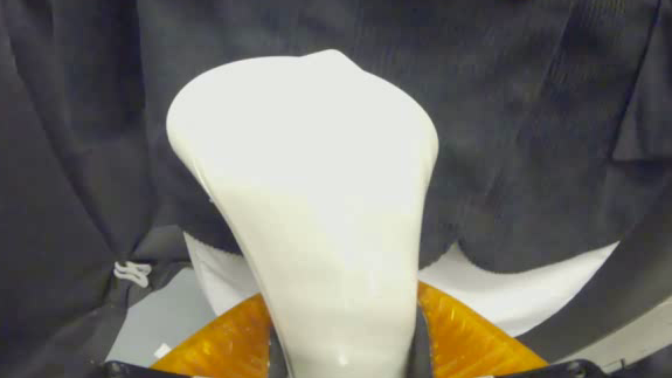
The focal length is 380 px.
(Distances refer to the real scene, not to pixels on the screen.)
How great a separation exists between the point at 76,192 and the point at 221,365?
96.5cm

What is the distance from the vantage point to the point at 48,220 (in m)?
0.766

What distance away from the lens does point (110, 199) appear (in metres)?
0.930

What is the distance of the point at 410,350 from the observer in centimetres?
10.1

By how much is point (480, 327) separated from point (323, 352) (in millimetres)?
47

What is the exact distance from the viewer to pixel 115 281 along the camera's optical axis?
43.23 inches

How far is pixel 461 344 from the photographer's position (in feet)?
0.316

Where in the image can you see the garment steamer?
(316, 177)

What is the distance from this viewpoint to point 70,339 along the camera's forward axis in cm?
88.9

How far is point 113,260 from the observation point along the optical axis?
3.487 feet

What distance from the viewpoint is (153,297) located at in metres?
1.148

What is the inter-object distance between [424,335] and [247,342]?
0.051 meters

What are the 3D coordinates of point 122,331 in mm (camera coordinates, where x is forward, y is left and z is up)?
(1023, 688, -549)

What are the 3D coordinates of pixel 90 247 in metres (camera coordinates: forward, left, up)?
(0.946, 0.713, -0.217)
